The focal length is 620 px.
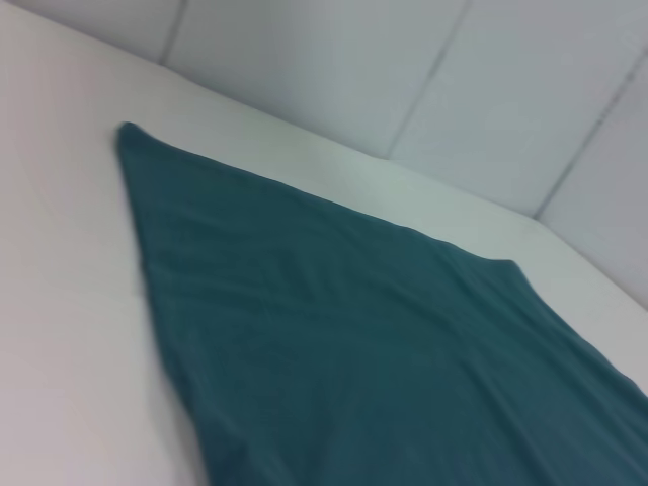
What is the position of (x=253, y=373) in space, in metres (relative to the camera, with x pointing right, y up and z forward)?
(-0.037, -0.073, 0.358)

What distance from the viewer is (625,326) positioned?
0.86 meters

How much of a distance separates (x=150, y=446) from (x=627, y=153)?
1.08 m

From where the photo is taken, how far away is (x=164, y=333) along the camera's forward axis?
0.35 metres

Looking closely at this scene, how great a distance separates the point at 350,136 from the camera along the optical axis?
3.340 feet

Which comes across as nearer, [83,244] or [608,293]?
[83,244]

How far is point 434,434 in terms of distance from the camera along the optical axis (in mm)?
394

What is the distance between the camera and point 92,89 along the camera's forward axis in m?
0.66

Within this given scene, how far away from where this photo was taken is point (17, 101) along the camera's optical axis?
0.54 metres

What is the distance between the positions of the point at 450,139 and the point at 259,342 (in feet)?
2.60

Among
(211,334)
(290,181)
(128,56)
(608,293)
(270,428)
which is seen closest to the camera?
(270,428)

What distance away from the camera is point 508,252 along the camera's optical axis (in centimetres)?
90.7

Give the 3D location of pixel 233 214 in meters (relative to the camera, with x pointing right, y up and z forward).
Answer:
(-0.074, 0.029, 0.544)

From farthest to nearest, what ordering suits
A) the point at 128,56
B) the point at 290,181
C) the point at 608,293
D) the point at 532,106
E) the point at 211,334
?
the point at 532,106 > the point at 608,293 > the point at 128,56 > the point at 290,181 > the point at 211,334

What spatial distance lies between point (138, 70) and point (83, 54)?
72mm

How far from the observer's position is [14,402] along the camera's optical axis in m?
0.27

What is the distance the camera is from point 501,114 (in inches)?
43.42

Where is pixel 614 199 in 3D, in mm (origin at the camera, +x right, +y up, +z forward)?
(533, 85, 1120)

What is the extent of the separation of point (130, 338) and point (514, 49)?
3.005 ft

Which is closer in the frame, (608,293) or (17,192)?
(17,192)

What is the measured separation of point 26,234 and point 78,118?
8.96 inches

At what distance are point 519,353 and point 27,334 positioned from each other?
17.23 inches

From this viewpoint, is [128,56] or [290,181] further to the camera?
[128,56]
